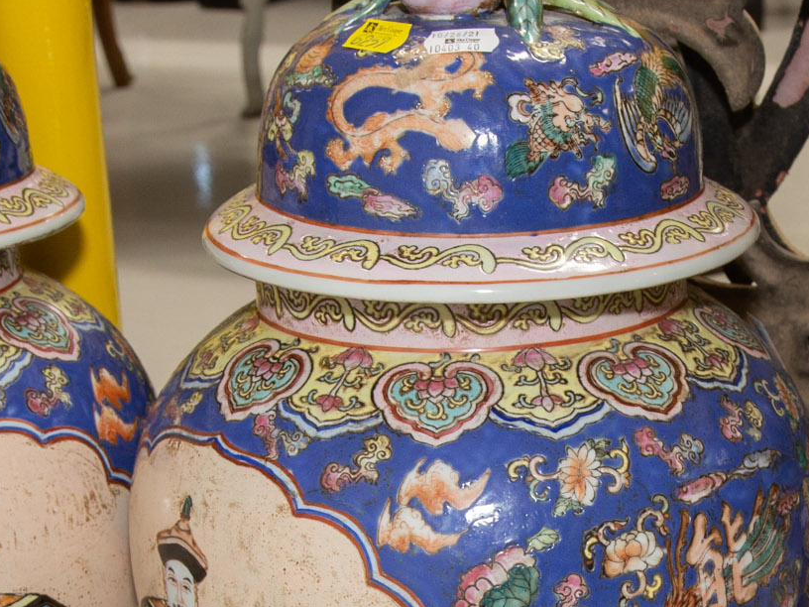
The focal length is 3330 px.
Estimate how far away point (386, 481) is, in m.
1.166
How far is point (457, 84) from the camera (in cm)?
116.9
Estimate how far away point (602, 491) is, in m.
1.166
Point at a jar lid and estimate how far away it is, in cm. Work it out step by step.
Location: (478, 139)
Edges: (265, 139), (696, 139)
Size in pixels = 696 - 265 = 431 px
Actual size ≈ 15.3 cm
Distance = focal length * actual size / size in pixels = 3330 * 15.3 / 431 = 118.2 cm
